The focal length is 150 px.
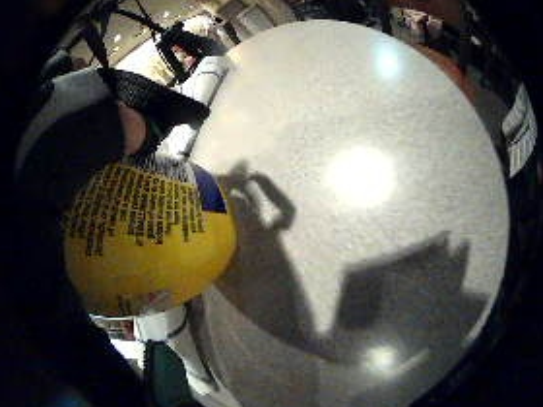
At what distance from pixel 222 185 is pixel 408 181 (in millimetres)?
93

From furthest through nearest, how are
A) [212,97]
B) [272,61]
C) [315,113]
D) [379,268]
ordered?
[212,97]
[272,61]
[315,113]
[379,268]

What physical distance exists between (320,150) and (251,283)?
0.068 metres

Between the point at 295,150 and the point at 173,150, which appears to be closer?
the point at 295,150

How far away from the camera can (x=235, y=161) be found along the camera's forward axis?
0.280 feet

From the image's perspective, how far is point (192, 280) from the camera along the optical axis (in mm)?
52

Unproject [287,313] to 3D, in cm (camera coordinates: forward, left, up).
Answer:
(5.2, -0.6, -4.5)

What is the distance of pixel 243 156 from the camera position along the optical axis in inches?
3.22

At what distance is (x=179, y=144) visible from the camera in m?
0.136

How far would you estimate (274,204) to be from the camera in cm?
6.4

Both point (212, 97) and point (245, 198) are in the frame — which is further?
point (212, 97)

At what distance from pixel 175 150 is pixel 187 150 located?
0.81 inches

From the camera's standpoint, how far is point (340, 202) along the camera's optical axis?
47mm

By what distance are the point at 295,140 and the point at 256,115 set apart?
39mm

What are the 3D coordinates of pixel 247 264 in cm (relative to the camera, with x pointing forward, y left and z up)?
(6.9, 1.2, -3.0)

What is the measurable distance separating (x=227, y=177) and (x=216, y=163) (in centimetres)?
2.1

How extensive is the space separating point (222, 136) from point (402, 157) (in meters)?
0.111

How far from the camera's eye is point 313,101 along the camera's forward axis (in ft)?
0.193

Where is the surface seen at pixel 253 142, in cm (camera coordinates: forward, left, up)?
(7.9, 1.1, 3.5)

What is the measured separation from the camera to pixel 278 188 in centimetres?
6.3

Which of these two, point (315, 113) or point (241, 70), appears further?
point (241, 70)

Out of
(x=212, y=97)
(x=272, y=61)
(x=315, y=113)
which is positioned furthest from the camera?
(x=212, y=97)

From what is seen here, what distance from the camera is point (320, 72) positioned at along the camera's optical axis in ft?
0.192
